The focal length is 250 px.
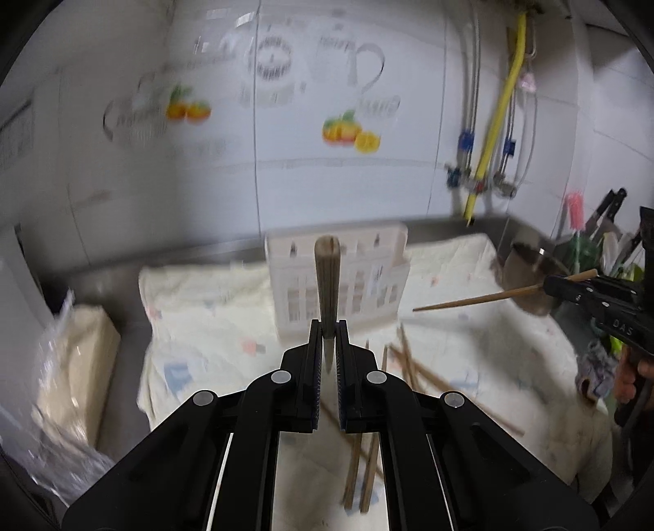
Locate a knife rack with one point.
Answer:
(604, 228)

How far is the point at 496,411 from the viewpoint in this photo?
238 mm

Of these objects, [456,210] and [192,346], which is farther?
[456,210]

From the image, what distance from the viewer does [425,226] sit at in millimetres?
469

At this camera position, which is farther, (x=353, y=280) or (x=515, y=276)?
(x=515, y=276)

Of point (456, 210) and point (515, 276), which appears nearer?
point (515, 276)

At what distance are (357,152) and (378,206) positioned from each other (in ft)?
0.355

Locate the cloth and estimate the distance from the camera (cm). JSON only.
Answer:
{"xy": [213, 326], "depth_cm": 34.5}

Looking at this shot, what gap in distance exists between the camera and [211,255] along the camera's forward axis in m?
0.344

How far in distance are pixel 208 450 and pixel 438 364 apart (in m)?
0.342

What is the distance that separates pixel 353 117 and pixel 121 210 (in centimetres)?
38.5

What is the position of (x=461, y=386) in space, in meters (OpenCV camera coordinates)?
(0.180, 0.167, 0.281)

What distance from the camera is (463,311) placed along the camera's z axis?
1.344 ft

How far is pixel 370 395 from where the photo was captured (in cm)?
7.0

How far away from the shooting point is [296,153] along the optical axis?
341mm

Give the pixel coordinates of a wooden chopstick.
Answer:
(327, 281)

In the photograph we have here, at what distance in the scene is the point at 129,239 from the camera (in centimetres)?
30.7

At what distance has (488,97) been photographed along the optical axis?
373mm

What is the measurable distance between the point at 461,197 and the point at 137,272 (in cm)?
64.2

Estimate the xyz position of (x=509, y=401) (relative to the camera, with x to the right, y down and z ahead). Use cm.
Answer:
(25.1, 19.2, 24.5)

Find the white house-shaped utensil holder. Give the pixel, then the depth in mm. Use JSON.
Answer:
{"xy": [368, 286], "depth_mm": 321}
